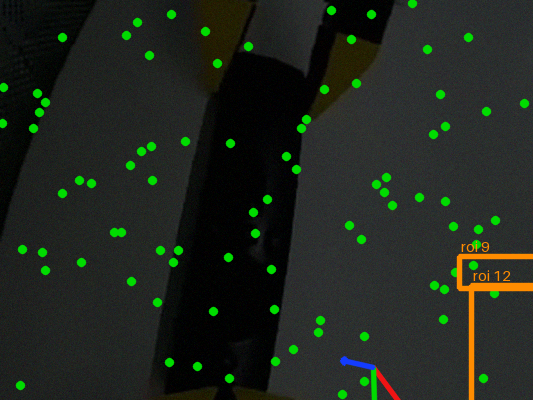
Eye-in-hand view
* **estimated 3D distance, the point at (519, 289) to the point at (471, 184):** 7.6cm.
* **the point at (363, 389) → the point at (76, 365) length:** 12.0cm.
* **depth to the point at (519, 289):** 19.7cm.
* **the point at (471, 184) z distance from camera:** 20.5cm.
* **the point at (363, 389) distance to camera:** 14.9cm.
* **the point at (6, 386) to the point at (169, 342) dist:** 6.9cm.
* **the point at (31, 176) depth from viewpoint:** 13.2cm.
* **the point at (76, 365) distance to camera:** 11.8cm.
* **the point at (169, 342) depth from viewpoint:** 12.8cm.
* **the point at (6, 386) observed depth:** 10.5cm.
